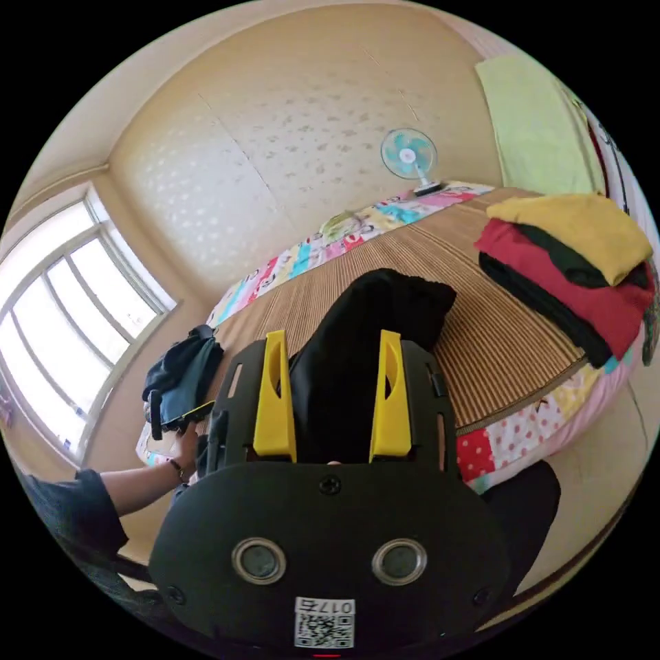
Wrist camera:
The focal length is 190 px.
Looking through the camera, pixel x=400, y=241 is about 62.8 cm away.
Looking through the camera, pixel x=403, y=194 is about 113.4 cm away.
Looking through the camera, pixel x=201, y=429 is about 44.4 cm away.
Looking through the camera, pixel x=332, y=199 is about 124.7 cm away.
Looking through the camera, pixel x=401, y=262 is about 52.5 cm away.
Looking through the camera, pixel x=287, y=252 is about 144.9 cm away.
